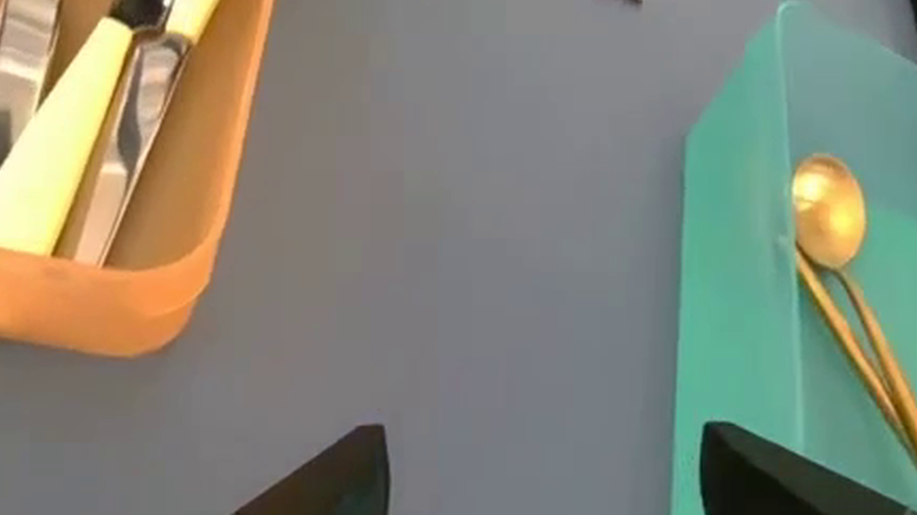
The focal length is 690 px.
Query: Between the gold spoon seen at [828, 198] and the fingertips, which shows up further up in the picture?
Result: The gold spoon seen at [828, 198] is further up in the picture.
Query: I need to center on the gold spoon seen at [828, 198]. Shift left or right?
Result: Right, no doubt.
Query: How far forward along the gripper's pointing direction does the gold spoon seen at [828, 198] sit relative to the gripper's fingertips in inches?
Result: Roughly 9.0 inches.
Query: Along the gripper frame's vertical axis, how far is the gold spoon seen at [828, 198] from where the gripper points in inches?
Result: Shift 0.4 inches up to line up.
